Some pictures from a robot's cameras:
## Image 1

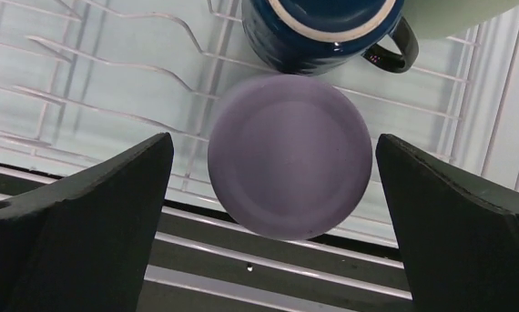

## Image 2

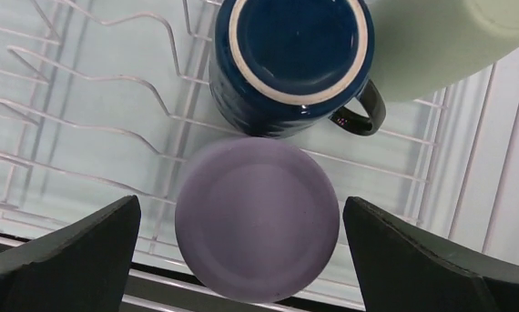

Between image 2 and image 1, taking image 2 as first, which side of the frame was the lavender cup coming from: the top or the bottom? The bottom
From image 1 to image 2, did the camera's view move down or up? Up
